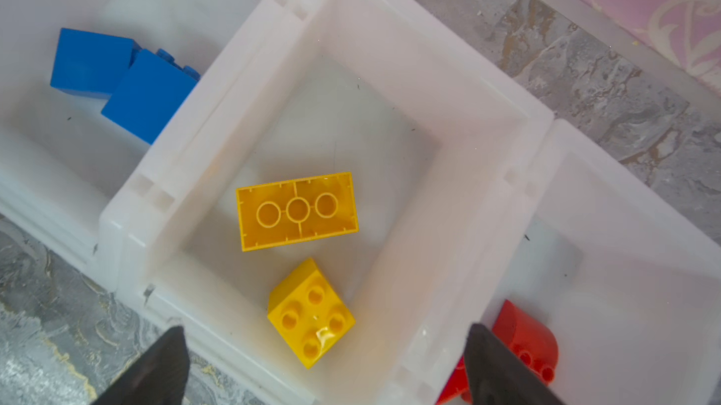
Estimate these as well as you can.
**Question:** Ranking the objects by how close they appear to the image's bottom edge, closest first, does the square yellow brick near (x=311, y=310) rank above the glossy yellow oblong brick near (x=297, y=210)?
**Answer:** Yes

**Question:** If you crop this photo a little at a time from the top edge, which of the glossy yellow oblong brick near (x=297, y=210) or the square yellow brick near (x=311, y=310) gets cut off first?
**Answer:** The glossy yellow oblong brick

